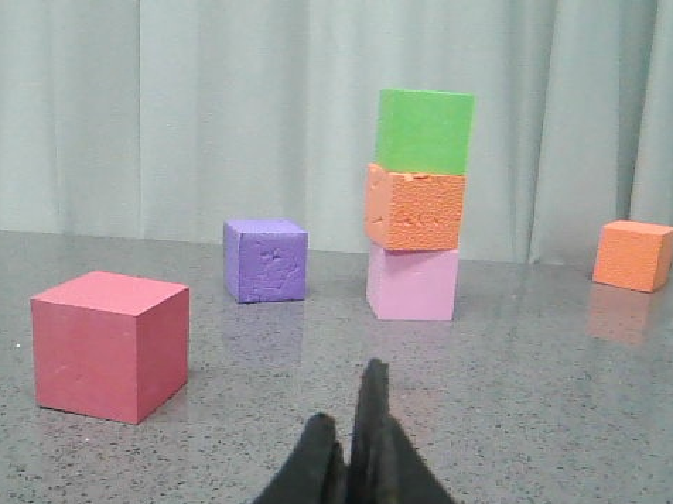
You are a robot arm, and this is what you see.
- Depth estimate for the grey speckled stone tabletop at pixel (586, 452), please. A rough figure will do.
- Around 37 cm
- Depth estimate for the red foam cube at pixel (109, 346), please. A rough figure will do.
- Around 35 cm
- Depth estimate for the pink cube at pixel (412, 283), please. A rough figure will do.
- Around 55 cm
- Depth estimate for the green cube at pixel (426, 130), please. A rough figure will do.
- Around 52 cm
- Depth estimate for the orange cube at pixel (414, 208), please. A rough figure will do.
- Around 53 cm
